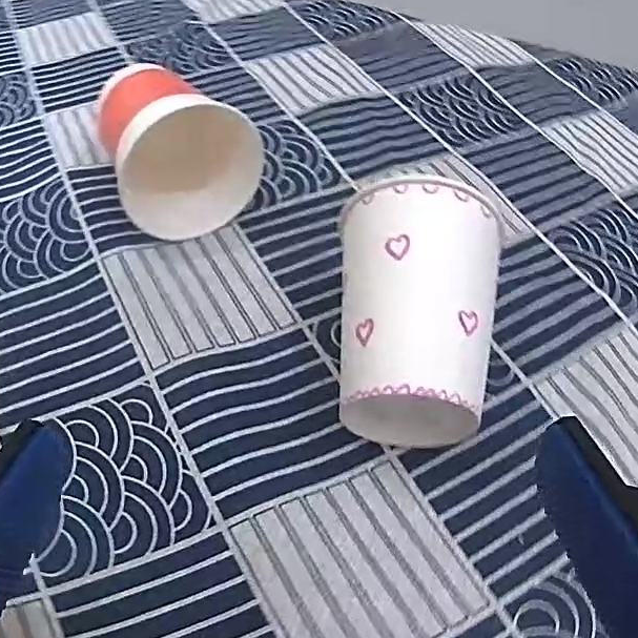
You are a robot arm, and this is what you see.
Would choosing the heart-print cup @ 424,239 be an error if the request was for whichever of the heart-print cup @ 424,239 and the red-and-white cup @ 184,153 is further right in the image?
no

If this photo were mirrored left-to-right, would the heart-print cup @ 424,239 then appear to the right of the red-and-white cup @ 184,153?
no

